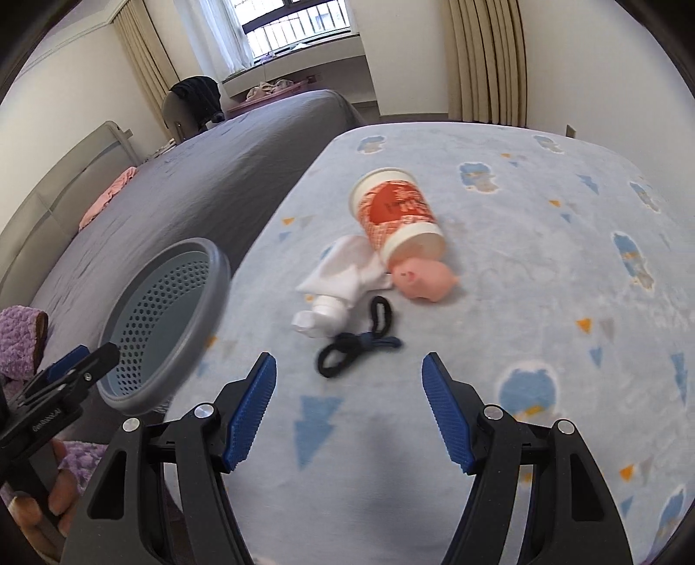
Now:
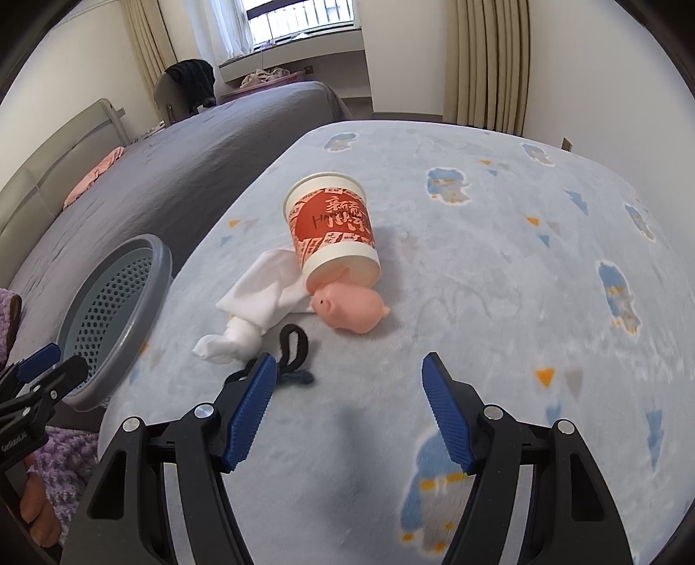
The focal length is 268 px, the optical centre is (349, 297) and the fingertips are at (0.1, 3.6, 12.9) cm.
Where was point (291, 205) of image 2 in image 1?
[359, 197]
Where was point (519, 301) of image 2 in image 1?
[554, 267]
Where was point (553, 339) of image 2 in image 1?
[585, 296]
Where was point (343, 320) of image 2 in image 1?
[423, 288]
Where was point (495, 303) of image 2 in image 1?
[536, 270]
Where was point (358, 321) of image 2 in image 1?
[435, 288]
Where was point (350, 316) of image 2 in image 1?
[429, 284]
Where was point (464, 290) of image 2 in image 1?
[510, 261]
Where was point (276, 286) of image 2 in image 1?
[355, 267]
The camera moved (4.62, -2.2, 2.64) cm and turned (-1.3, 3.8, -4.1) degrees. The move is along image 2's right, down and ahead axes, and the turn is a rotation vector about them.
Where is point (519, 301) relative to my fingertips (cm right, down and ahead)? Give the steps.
In image 1: (554, 267)
Lens distortion: too large to triangulate
Depth: about 17.9 cm
Right of the camera: about 13.3 cm
Down from the camera: about 0.3 cm
Offset = (right, down, depth) - fingertips = (13.3, 0.3, 17.9) - (0.1, 3.6, 12.9) = (13.2, -3.3, 5.0) cm
Would closing now pinch that exact spot? no
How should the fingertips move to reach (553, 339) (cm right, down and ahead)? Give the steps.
In image 1: (585, 296)
Lens distortion: too large to triangulate
Depth: about 15.5 cm
Right of the camera: about 15.2 cm
Down from the camera: about 3.2 cm
Offset = (right, down, depth) - fingertips = (15.2, 3.2, 15.5) - (0.1, 3.6, 12.9) = (15.1, -0.4, 2.6) cm
Would closing now pinch that exact spot? no
